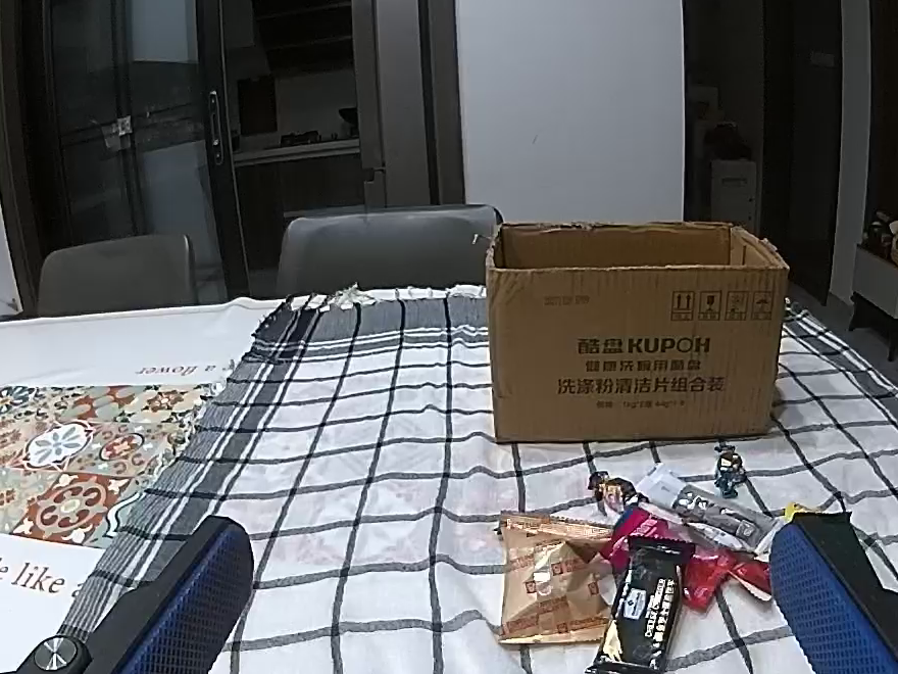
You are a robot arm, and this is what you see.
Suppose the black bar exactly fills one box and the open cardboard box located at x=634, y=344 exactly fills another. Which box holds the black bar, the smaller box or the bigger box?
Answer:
the smaller box
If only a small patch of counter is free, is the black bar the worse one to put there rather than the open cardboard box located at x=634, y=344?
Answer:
no
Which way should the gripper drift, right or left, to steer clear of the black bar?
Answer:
left
